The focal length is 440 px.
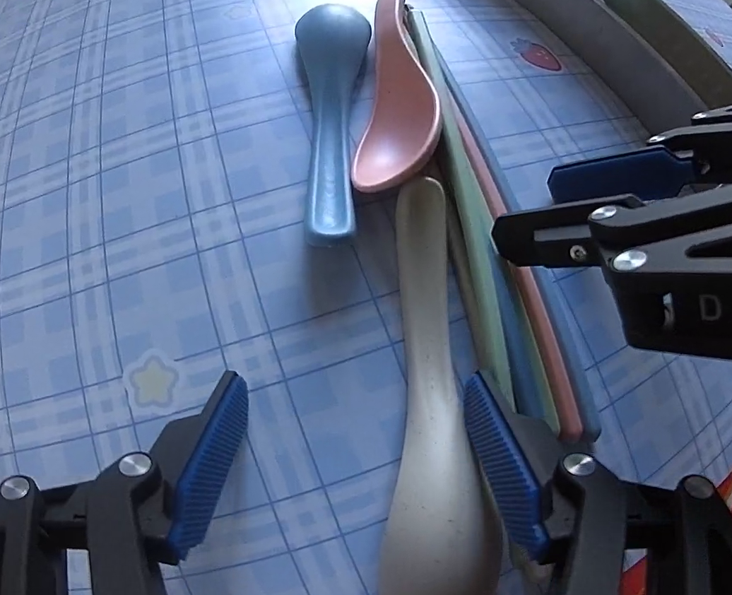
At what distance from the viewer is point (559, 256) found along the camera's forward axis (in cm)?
11.2

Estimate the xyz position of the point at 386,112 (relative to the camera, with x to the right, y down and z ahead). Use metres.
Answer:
(0.008, -0.072, 0.160)

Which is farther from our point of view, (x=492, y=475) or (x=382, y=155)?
(x=382, y=155)

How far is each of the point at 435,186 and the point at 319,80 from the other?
2.81 inches

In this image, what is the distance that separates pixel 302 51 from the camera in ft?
0.55

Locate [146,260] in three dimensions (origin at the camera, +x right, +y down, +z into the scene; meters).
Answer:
(-0.077, -0.012, 0.139)

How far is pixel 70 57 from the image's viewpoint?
17.3 centimetres

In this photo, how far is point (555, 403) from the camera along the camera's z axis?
0.426 feet

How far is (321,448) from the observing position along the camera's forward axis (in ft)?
0.41

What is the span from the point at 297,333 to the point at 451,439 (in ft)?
0.19

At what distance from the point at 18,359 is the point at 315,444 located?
11.3cm

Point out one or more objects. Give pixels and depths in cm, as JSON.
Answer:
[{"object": "blue spoon", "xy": [328, 116], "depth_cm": 15.9}, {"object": "pink spoon", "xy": [400, 101], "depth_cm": 15.7}, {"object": "steel organizer tray", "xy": [603, 25], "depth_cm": 17.7}, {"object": "cream spoon", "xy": [434, 420], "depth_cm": 11.9}]

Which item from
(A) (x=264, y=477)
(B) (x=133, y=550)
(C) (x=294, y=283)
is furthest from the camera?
(C) (x=294, y=283)

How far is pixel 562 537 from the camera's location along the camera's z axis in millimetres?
62

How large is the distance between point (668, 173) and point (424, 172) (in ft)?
0.29

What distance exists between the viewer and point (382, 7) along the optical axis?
17.7 cm

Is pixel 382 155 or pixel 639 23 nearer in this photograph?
pixel 382 155

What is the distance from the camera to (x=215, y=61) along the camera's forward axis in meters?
0.18
